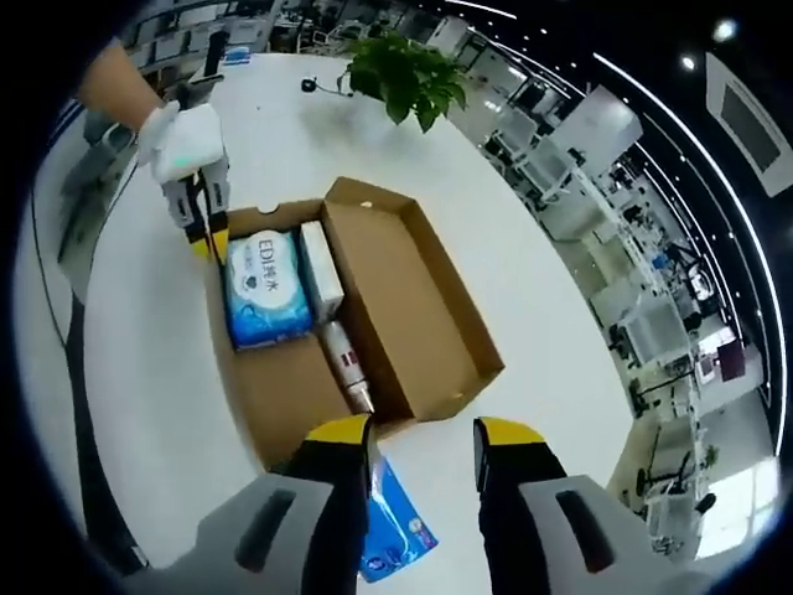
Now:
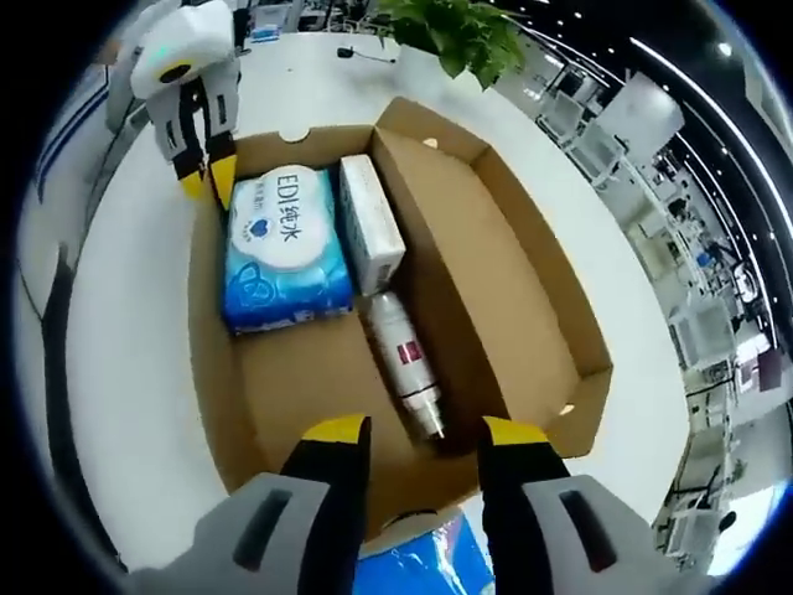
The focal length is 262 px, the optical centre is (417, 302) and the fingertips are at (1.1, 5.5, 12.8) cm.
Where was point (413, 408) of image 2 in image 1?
[353, 394]
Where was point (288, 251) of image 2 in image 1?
[271, 297]
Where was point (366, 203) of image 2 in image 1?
[318, 262]
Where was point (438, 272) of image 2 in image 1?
[362, 310]
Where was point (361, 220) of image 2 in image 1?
[315, 274]
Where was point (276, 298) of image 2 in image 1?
[266, 327]
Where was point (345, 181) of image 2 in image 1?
[304, 243]
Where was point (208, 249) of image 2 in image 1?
[216, 292]
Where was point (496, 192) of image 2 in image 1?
[416, 237]
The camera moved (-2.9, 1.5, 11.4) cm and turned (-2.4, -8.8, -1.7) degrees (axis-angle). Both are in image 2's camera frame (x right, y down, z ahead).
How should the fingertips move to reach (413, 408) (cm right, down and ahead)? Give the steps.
Match in image 1: (353, 394)
Lens distortion: too large to triangulate
Estimated depth ≈ 18.1 cm
Right of the camera ≈ -0.3 cm
Down from the camera ≈ 7.7 cm
Offset = (right, down, depth) - fingertips = (-0.3, 7.7, 18.1) - (1.1, 5.5, 12.8) = (-1.4, 2.2, 5.3) cm
Between the fingers? no
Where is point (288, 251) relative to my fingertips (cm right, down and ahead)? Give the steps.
Match in image 1: (271, 297)
Lens distortion: too large to triangulate
Estimated depth ≈ 15.9 cm
Right of the camera ≈ -8.7 cm
Down from the camera ≈ -3.5 cm
Offset = (right, down, depth) - fingertips = (-8.7, -3.5, 15.9) - (1.1, 5.5, 12.8) = (-9.8, -9.0, 3.1) cm
Between the fingers? no
